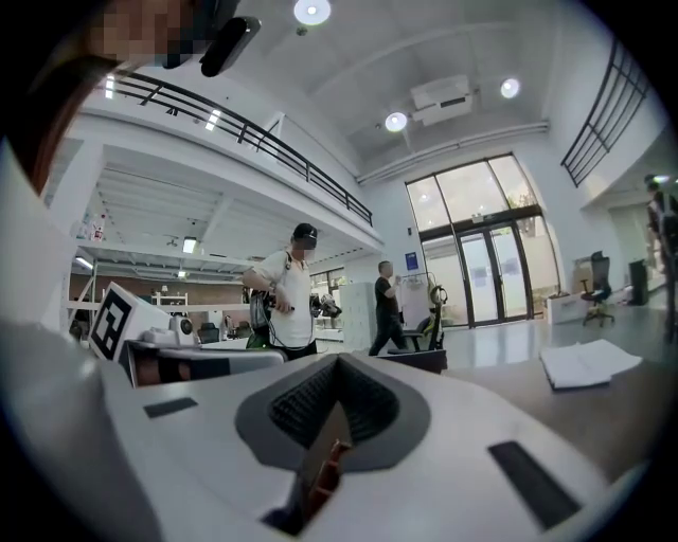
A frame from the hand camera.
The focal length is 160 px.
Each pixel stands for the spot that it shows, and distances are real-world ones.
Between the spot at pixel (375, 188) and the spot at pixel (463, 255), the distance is 3.01 m.
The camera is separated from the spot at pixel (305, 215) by 2.09 m.
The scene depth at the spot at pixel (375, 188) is 4.37 m.
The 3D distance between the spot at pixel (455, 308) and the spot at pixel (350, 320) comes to 2.60 m.
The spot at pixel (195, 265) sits 1.21 m from the camera.
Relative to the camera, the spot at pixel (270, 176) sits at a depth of 1.64 m.
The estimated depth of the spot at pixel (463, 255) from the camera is 3.25 m.
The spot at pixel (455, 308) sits 3.27 m from the camera.
